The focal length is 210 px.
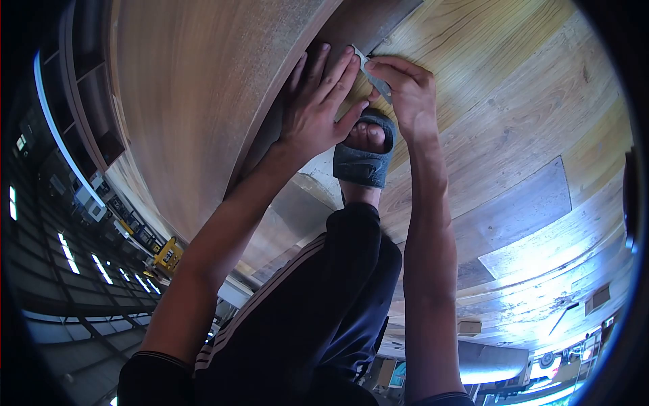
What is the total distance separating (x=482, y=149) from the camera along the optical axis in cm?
29.4

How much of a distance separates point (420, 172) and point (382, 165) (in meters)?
0.107

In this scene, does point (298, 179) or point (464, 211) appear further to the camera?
point (298, 179)

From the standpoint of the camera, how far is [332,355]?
1.228ft

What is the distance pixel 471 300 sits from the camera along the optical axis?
697 mm

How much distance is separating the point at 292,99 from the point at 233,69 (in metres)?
0.165

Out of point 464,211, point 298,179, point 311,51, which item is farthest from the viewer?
point 298,179

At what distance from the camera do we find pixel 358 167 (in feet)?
1.219

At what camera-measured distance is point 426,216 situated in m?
0.267

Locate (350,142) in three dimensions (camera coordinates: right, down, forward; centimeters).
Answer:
(5.3, -10.6, 37.3)

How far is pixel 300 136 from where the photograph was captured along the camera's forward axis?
12.09 inches

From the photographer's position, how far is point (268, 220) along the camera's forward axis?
0.816 meters

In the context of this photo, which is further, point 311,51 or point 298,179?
point 298,179

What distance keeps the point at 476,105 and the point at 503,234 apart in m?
0.366

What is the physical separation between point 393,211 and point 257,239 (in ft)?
2.578

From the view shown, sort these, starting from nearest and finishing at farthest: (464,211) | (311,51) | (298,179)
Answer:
(311,51), (464,211), (298,179)

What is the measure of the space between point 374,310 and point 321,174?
0.365 m

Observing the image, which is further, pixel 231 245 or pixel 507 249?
pixel 507 249

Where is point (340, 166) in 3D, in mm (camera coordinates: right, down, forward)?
(36, -66, 404)

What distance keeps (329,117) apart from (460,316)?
1273 mm

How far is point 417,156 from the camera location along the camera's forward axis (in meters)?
0.254

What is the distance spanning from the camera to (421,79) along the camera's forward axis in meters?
0.213

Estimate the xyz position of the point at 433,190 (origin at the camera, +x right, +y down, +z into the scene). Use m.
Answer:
(0.152, -0.013, 0.255)
